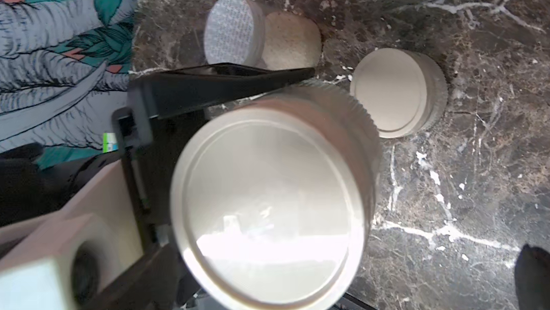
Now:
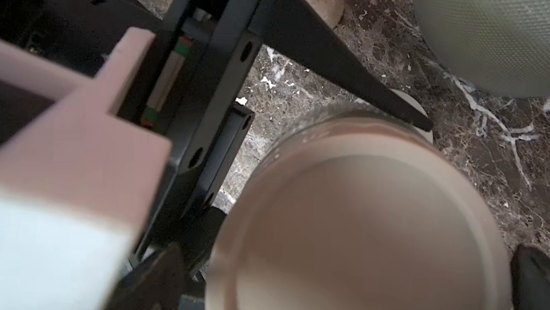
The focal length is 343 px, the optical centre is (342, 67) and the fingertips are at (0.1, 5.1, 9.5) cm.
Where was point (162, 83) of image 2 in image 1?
[138, 181]
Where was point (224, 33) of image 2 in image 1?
[143, 131]
